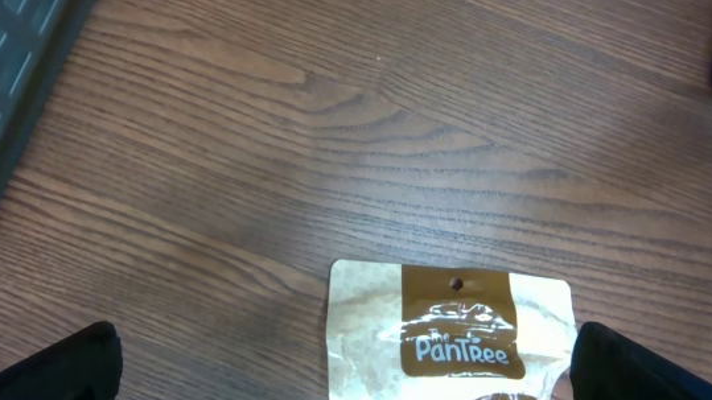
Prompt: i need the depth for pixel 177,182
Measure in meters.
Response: 0.266 m

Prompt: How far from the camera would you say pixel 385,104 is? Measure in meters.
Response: 0.284 m

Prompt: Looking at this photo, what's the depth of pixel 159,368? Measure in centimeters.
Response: 25.3 cm

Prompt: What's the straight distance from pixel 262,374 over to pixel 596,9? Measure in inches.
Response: 13.2 in

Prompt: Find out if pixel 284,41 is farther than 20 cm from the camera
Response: yep

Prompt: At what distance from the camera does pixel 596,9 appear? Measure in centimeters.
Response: 30.7 cm

